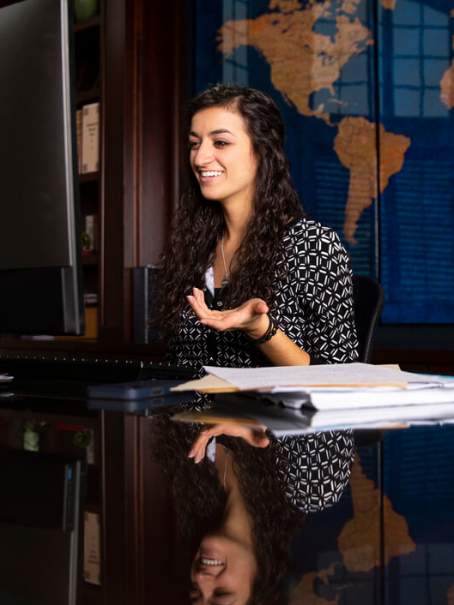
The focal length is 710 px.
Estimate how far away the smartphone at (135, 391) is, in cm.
101.4
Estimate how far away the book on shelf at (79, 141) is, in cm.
326.4
